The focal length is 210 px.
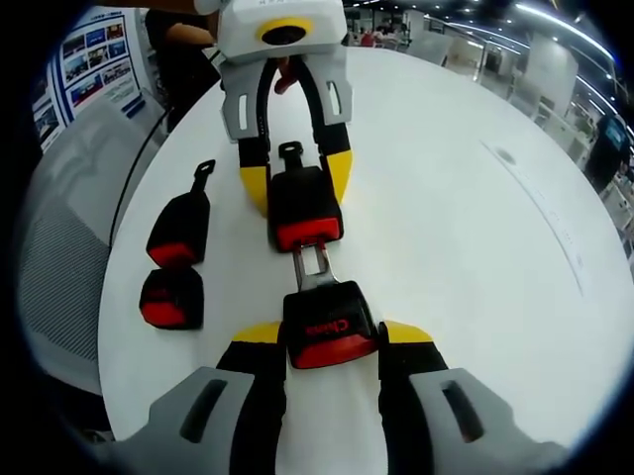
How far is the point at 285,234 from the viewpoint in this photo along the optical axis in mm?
140

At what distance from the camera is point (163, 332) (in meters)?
0.118

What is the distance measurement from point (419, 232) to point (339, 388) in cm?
13.3

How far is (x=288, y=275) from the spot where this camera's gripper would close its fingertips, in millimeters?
48

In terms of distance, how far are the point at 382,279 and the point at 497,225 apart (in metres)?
0.145

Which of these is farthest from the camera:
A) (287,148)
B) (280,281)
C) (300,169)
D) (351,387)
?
(287,148)

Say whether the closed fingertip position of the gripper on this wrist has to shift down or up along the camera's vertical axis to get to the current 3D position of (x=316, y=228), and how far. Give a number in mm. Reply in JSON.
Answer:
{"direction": "up", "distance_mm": 65}

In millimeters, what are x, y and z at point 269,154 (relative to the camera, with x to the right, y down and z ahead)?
(-65, -95, 237)

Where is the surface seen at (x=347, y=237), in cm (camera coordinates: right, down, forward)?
(1.8, 0.3, 16.3)

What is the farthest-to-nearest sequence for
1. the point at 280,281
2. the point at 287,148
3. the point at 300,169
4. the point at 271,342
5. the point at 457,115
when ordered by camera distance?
1. the point at 457,115
2. the point at 287,148
3. the point at 300,169
4. the point at 280,281
5. the point at 271,342

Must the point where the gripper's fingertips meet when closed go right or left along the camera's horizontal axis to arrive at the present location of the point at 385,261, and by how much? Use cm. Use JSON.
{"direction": "right", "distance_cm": 4.2}

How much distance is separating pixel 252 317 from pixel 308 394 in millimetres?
64

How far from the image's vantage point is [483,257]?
5.63 inches

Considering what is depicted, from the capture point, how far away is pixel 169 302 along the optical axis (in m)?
0.105

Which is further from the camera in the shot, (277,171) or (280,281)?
(277,171)

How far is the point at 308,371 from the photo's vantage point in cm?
10.8

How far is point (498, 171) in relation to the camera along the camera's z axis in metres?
0.211

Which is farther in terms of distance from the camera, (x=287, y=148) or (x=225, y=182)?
(x=287, y=148)

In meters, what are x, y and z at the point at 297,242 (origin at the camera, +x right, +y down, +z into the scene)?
(-0.018, 0.007, 0.147)

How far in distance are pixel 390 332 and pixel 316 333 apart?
38 mm

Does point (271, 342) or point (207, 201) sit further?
point (207, 201)

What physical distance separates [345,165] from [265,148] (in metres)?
0.063

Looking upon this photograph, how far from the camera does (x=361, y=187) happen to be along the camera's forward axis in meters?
0.194

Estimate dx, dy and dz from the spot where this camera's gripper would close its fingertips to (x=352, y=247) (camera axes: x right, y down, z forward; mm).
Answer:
(17, -51, 32)

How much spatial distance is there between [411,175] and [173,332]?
26.5cm

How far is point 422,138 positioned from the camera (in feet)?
0.821

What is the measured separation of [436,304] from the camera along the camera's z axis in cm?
12.7
